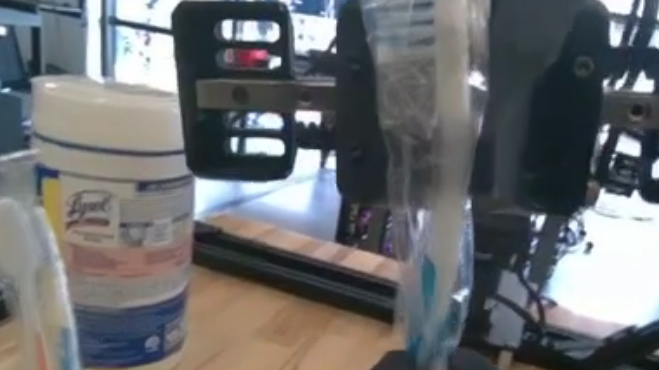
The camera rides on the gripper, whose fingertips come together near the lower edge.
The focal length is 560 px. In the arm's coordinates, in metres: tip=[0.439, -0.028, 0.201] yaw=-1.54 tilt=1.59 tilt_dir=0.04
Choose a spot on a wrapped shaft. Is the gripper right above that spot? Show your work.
Wrapped shaft: at (422, 209)
Where the gripper would land: (433, 364)
Error right in the picture ≈ -0.009 m
Error up in the picture ≈ 0.003 m
Picture right, in the arm's axes = (cos(yaw), sin(yaw)) = (cos(-1.54), sin(-1.54)) = (0.031, -1.000)
Picture up, in the arm's axes = (-sin(yaw), cos(yaw)) = (1.000, 0.031)
Move = error right * picture right + error up * picture up = -0.009 * (0.031, -1.000) + 0.003 * (1.000, 0.031) = (0.003, 0.009) m
New position = tip + move = (0.439, -0.028) + (0.003, 0.009) = (0.442, -0.019) m
Distance to move = sqrt(0.003^2 + 0.009^2) = 0.009 m
Lined up (within 0.02 m)? 0.009 < 0.02, so yes
